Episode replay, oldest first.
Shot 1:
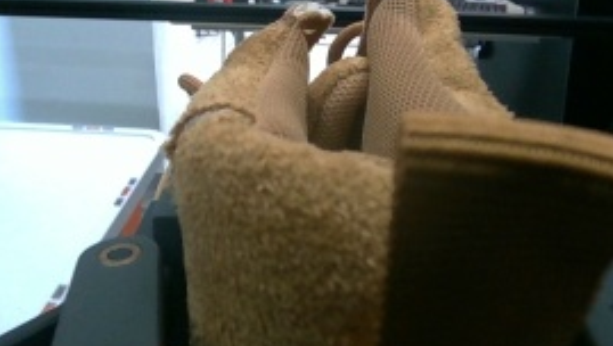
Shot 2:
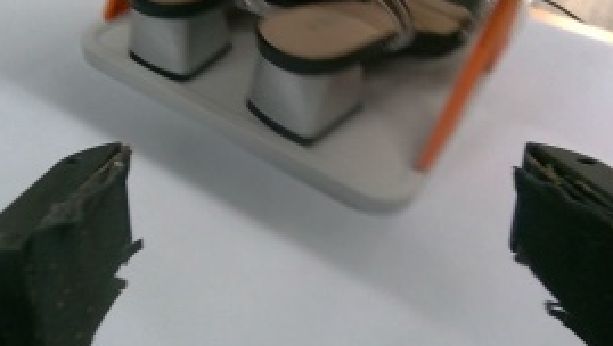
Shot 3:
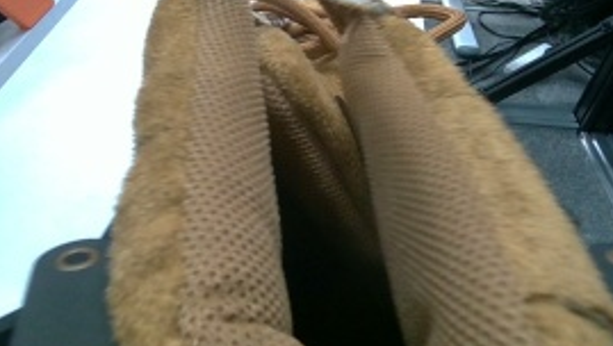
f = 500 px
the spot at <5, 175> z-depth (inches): 9.2
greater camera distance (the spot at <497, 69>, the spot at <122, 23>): spot at <497, 69>
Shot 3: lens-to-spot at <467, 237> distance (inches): 2.5
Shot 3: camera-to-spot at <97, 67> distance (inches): 11.8
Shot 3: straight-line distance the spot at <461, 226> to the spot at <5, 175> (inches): 9.4
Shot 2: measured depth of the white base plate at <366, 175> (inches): 10.0
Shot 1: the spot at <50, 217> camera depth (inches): 11.3
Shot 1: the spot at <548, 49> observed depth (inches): 55.6
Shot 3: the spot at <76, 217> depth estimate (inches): 8.7
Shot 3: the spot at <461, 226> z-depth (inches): 2.6
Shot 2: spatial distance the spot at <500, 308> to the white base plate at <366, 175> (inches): 3.3
